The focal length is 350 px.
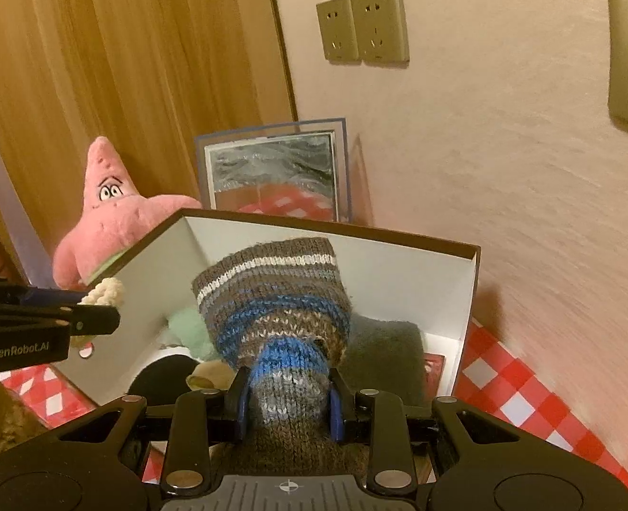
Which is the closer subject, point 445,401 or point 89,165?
point 445,401

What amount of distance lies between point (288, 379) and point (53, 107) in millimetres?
564

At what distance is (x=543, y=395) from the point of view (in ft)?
0.885

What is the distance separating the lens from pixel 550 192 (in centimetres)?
23.4

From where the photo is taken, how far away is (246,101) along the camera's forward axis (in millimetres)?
563

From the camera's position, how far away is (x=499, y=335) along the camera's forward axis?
336mm

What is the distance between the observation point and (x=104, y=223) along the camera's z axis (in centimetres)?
41.3

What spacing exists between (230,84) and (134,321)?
405 millimetres

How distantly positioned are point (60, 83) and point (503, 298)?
655mm

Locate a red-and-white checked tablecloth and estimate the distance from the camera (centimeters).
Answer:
(517, 390), 28.1 centimeters

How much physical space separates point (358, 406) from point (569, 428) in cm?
28.4

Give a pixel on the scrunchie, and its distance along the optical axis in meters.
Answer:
[104, 291], 0.206 meters

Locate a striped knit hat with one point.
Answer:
(274,295)

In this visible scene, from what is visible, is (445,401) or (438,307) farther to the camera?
(438,307)

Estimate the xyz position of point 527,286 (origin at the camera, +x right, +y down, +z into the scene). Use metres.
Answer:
(0.199, 0.024, 0.287)

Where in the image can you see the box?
(465, 295)

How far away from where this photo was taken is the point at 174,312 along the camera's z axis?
16.76 inches

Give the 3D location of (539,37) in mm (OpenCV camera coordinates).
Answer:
(165, -161, 183)

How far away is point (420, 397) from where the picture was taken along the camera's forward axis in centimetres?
26.8

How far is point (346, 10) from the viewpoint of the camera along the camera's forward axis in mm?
357

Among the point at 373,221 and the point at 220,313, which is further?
the point at 373,221
